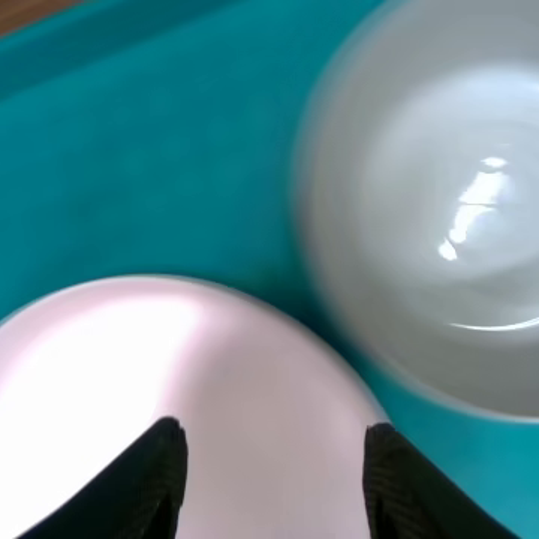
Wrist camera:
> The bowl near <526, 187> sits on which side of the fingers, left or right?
right
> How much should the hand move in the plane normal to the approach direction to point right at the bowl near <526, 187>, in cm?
right: 8.5 centimeters / up: 2.6 centimeters
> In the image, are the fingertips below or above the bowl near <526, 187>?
below
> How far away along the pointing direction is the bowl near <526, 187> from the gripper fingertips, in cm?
~8.8 centimeters
